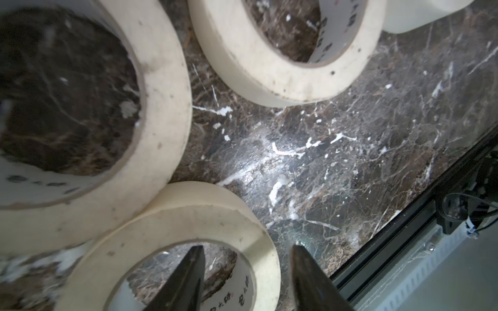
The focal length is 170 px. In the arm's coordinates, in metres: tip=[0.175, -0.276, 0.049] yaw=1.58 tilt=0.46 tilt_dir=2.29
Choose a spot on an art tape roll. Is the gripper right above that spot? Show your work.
Art tape roll: at (275, 81)
Where the gripper would land: (243, 245)
Error right in the picture ≈ 0.018 m
Error up in the picture ≈ 0.085 m
Picture right, in the arm's axes = (cos(yaw), sin(yaw)) = (cos(1.58), sin(1.58)) = (-0.009, 1.000)
Picture up, in the arm's axes = (-sin(yaw), cos(yaw)) = (-1.000, -0.009)
Move = error right * picture right + error up * picture up = 0.018 * (-0.009, 1.000) + 0.085 * (-1.000, -0.009) = (-0.085, 0.017) m
Target = tip + move = (0.175, -0.276) + (-0.085, 0.017) = (0.090, -0.259) m
Distance to move = sqrt((-0.085)^2 + 0.017^2) = 0.087 m
Lined up (within 0.02 m)? 0.087 >= 0.02, so no
